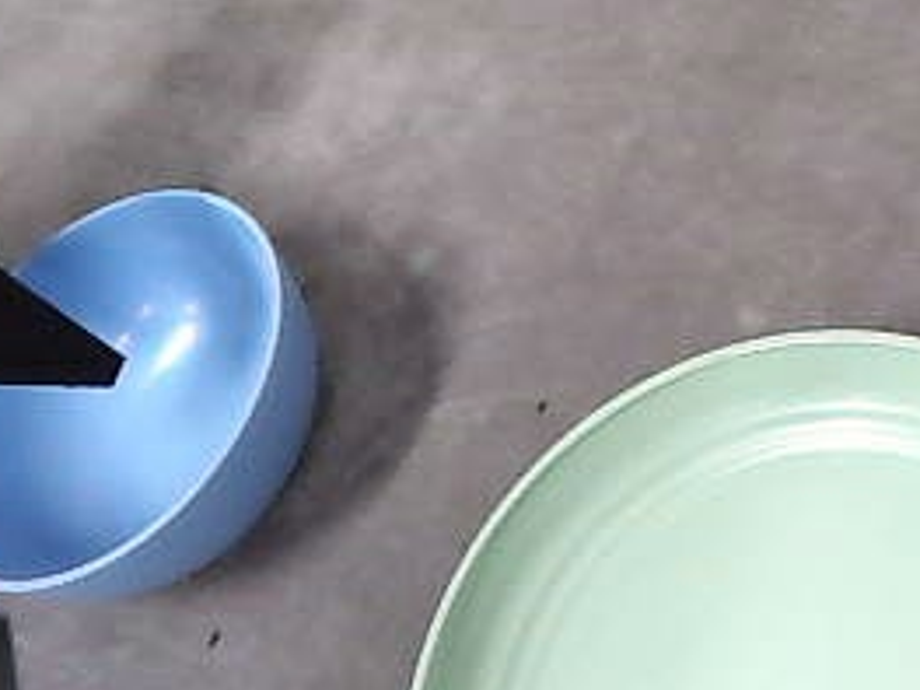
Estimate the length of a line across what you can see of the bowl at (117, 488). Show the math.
Physical size ≈ 13.0 cm
Edge pixels: (1, 589), (256, 225)
Size in pixels = √((256 - 1)² + (589 - 225)²) = 444 px
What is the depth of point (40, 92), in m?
0.67
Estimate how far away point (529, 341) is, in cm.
48.3
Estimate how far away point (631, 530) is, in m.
0.42
